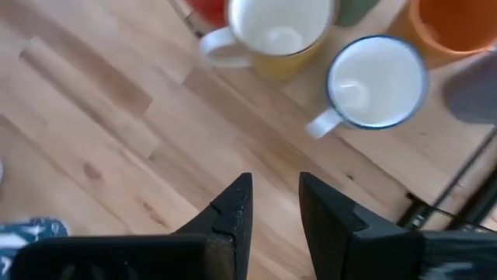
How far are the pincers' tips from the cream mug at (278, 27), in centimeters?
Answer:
approx. 16.4 cm
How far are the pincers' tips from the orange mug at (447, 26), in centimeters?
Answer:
approx. 31.1 cm
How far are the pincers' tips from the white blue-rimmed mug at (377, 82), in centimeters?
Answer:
approx. 22.5 cm
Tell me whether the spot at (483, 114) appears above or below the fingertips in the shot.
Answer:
above
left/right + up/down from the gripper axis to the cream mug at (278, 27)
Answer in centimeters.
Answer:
1.1 cm right, 7.1 cm up
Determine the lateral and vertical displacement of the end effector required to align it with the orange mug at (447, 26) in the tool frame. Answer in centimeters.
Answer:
21.0 cm right, 7.7 cm up
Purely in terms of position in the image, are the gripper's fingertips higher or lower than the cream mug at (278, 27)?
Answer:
lower
